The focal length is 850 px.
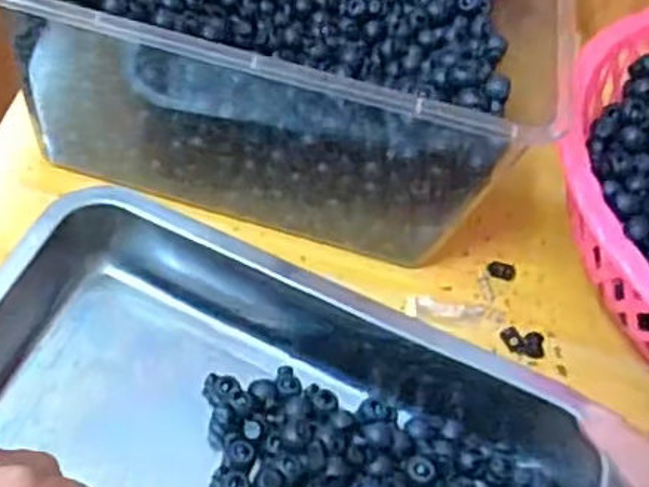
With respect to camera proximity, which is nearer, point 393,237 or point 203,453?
point 203,453

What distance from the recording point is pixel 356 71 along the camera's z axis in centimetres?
54.8

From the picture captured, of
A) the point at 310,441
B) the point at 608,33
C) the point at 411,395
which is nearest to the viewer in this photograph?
the point at 310,441

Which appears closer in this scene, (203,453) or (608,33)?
(203,453)

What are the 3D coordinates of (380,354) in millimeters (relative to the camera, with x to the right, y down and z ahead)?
(29, 62, 487)

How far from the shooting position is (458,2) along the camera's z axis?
58.6 cm

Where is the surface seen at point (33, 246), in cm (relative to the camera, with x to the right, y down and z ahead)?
(-14.9, 0.2, 42.1)

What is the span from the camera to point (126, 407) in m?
0.439

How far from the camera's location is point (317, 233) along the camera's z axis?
0.530 metres

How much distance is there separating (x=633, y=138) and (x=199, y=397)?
29.6 centimetres

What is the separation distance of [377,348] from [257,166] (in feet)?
0.400

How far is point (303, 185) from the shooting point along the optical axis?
1.607ft

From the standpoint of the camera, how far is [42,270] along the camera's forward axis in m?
0.429

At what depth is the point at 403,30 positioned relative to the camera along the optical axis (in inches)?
22.25

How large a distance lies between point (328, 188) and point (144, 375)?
0.478 feet

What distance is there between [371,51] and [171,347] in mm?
235

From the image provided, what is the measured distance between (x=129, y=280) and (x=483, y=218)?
232 mm

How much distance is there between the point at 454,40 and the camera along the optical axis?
56.7 centimetres

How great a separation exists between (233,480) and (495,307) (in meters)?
0.196

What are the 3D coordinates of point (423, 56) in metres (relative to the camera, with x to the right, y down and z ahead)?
(0.060, -0.119, 0.560)

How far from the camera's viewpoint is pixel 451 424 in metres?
0.457

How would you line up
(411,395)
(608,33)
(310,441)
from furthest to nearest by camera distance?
(608,33), (411,395), (310,441)

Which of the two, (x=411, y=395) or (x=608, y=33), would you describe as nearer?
(x=411, y=395)
